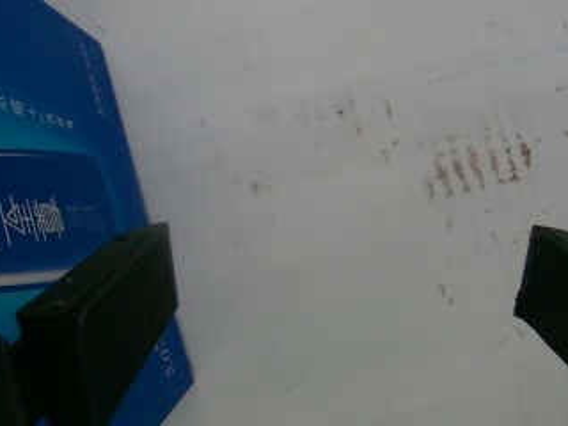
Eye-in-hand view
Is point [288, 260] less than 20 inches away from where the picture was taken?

yes

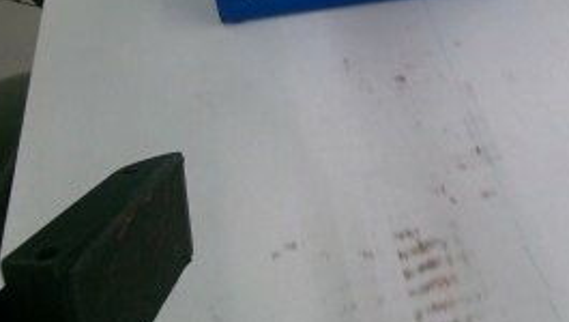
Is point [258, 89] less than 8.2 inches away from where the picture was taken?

no

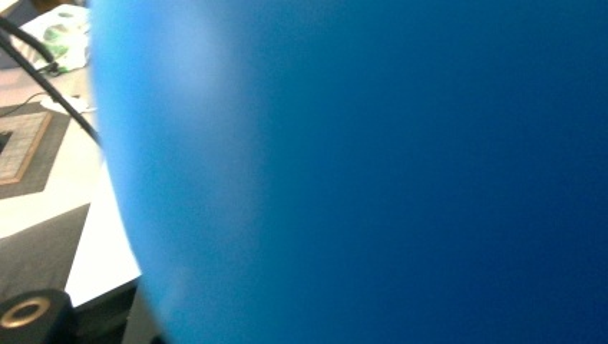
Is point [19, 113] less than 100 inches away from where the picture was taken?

yes

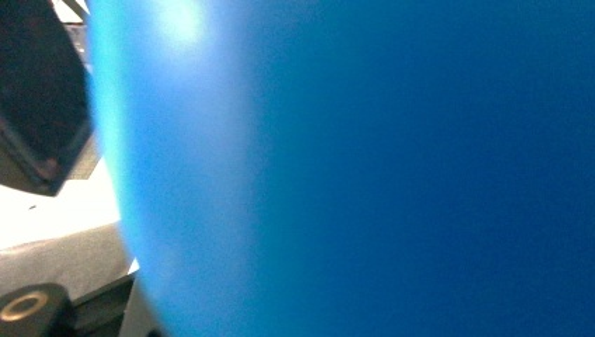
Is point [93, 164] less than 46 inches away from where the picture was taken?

no

